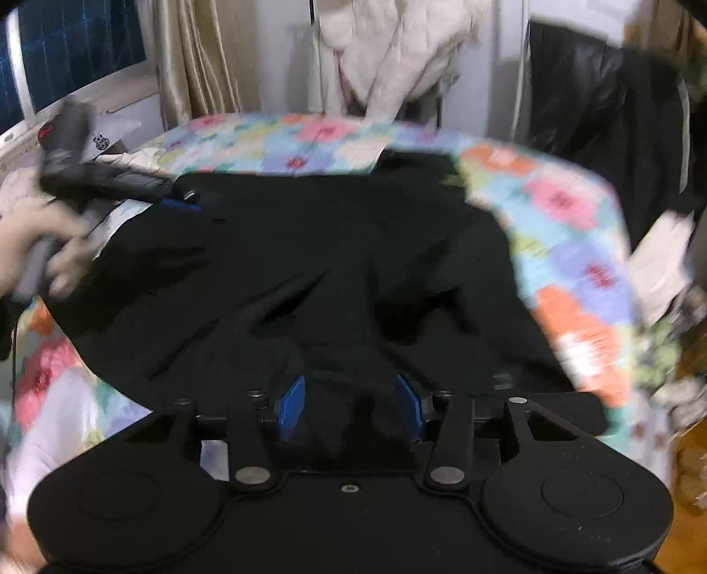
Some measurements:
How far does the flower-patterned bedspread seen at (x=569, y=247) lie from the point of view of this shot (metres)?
~0.380 metres

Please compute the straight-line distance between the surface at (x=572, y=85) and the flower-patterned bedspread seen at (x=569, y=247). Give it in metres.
~0.671 metres

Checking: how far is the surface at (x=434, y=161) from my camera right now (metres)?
~0.516 metres

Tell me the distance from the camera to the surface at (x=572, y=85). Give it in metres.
~0.601 metres

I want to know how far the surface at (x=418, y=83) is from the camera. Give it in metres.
~0.787 metres

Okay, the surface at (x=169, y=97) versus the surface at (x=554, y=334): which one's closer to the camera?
the surface at (x=554, y=334)

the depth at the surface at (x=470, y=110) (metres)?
~1.093 metres

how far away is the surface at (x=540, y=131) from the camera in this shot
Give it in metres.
~0.749 metres

